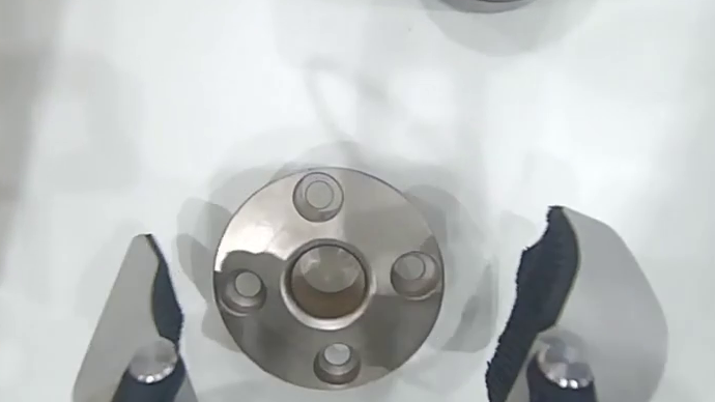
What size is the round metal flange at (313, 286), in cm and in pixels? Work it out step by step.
True size ~ 5.3 cm
Opposite edges: (231, 334), (426, 222)
Apparent size = sqrt((426 - 231)**2 + (334 - 222)**2) = 225 px
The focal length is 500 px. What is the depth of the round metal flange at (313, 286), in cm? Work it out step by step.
Depth = focal length * true size / apparent size = 500 * 5.3 / 225 = 11.8 cm
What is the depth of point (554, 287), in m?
0.09
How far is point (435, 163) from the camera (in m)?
0.14
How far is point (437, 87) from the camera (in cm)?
13.1
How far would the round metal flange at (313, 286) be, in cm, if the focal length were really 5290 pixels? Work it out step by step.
Depth = focal length * true size / apparent size = 5290 * 5.3 / 225 = 124.6 cm
